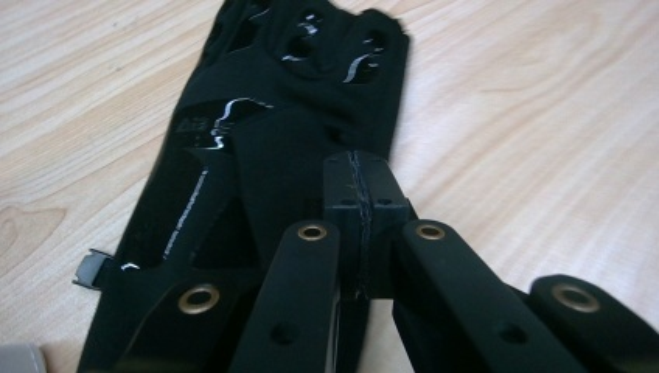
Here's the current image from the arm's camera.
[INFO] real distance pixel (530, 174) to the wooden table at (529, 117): 2.9 centimeters
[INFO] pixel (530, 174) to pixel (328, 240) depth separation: 6.8 centimeters
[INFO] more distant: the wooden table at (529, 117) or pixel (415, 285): the wooden table at (529, 117)
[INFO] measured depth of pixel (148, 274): 10.6 centimeters
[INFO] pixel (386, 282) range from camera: 8.7 centimeters
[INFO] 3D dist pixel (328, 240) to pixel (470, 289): 3.0 centimeters
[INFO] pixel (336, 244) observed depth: 7.2 centimeters
